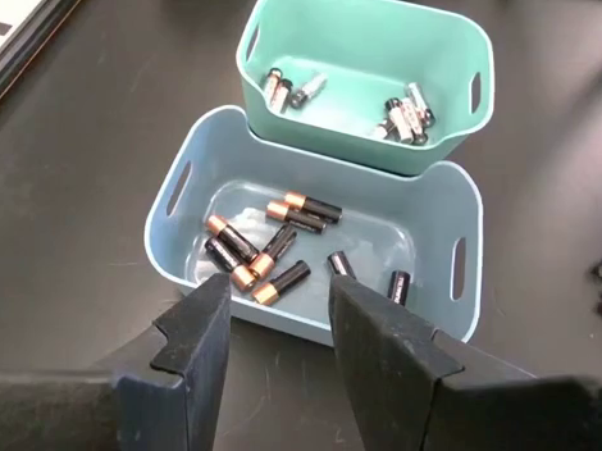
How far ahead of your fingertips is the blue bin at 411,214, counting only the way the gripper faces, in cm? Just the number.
21.4
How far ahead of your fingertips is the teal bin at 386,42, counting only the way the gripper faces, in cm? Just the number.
34.1
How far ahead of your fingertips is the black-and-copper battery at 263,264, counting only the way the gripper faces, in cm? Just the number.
18.4
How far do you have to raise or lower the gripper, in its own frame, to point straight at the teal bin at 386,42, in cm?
8.4 up
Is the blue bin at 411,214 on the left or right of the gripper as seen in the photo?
right
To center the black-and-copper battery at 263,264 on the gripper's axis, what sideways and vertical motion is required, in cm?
0.4 right and 7.8 down
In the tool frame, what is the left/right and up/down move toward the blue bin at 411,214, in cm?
12.2 right and 4.9 down
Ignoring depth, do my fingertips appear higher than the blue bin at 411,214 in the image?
no
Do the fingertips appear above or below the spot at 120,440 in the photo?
above
